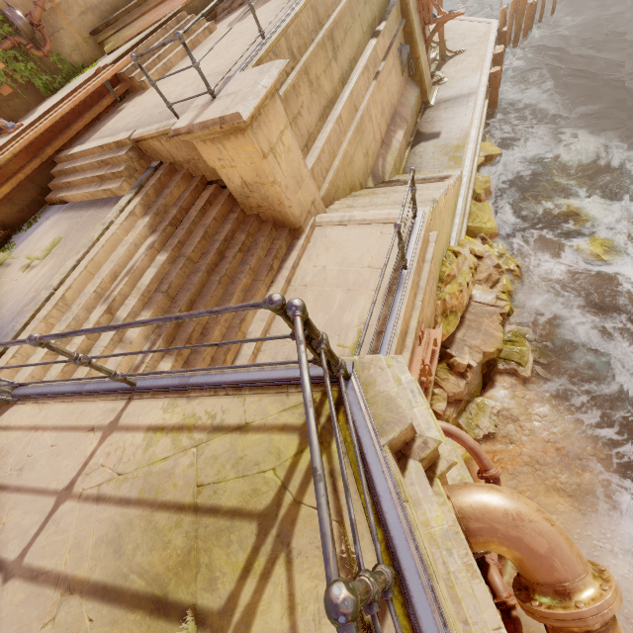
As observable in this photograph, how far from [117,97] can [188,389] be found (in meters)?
9.00

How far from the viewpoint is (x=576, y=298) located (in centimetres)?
887

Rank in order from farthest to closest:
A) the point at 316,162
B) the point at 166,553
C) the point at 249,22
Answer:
1. the point at 249,22
2. the point at 316,162
3. the point at 166,553

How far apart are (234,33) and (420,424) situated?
10027mm

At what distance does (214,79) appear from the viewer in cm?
626

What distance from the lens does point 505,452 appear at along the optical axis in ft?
23.5

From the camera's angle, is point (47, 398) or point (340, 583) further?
point (47, 398)

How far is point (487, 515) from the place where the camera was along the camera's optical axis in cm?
260

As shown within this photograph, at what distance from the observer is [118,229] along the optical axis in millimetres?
5656

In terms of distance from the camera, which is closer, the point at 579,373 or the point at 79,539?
the point at 79,539

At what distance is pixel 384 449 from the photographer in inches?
79.4

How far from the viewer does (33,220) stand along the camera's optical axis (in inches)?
292

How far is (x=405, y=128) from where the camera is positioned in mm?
11969

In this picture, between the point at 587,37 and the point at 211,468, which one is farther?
the point at 587,37

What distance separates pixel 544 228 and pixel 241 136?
416 inches

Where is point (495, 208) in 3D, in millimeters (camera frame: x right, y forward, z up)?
(6628, 11750, 4021)

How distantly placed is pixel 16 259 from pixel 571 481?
40.9 ft

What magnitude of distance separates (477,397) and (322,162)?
6.90m

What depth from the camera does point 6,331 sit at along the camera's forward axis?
4.90 m

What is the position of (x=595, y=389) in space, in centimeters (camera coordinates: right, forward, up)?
(679, 769, -177)

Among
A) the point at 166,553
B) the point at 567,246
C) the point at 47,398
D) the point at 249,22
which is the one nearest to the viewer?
the point at 166,553

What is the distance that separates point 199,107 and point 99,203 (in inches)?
122

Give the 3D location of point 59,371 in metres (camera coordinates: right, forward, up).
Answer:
(-3.72, 4.58, -0.79)
